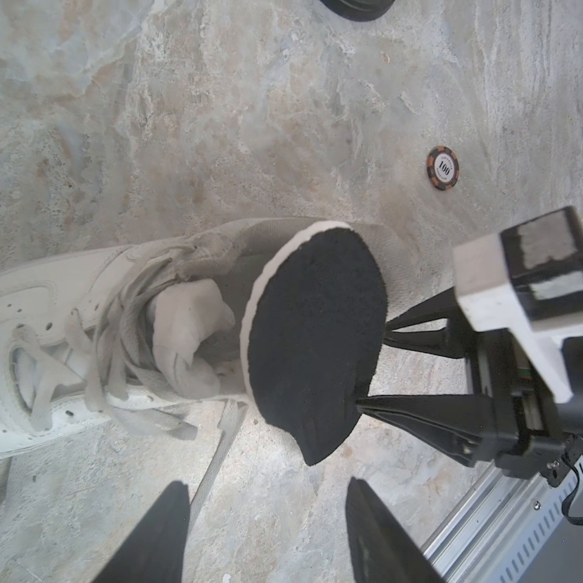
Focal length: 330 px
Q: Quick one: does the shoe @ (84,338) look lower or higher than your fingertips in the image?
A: higher
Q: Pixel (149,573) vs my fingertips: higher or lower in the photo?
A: lower
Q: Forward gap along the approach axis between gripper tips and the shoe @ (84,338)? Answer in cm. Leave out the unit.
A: 5.6
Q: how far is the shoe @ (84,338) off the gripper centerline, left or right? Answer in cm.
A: left 7.9
